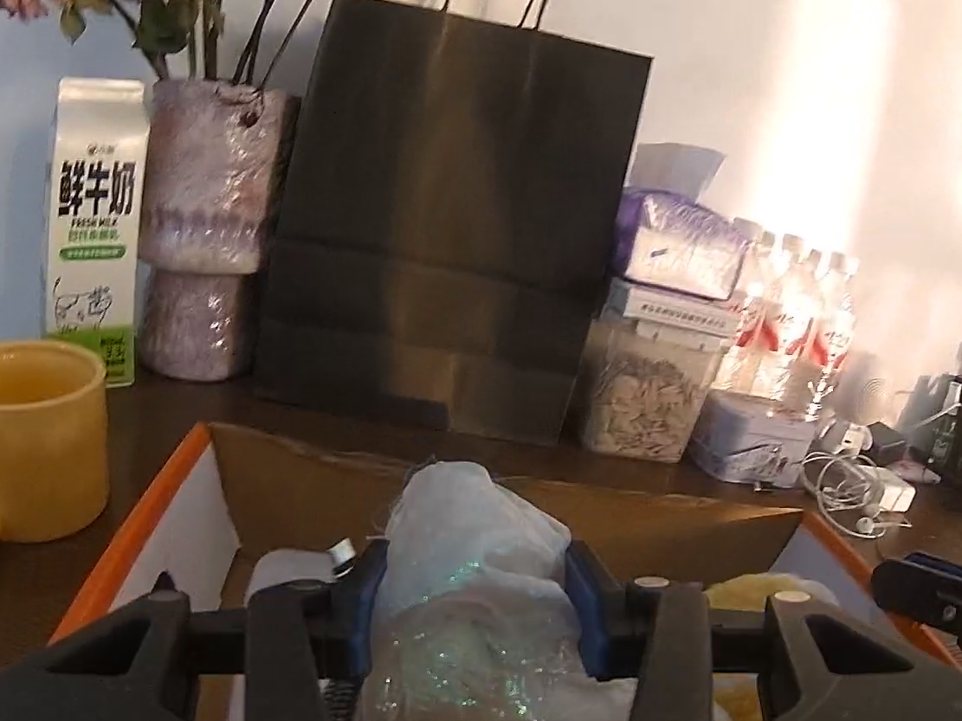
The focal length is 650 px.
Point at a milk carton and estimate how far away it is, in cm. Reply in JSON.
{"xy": [96, 227], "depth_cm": 39.7}
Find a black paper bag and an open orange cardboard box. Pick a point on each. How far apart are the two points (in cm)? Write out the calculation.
Black paper bag: pixel (451, 218), depth: about 48.2 cm
Open orange cardboard box: pixel (157, 505), depth: about 21.8 cm
Difference across the image: about 20.2 cm
Depth difference = 48.2 - 21.8 = 26.4 cm
Distance = sqrt(difference across the image^2 + depth difference^2) = sqrt(20.2^2 + 26.4^2) = 33.2 cm
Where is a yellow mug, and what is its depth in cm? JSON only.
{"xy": [18, 443], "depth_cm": 24.3}
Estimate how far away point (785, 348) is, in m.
0.611
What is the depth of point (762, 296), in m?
0.608
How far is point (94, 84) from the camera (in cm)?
37.6
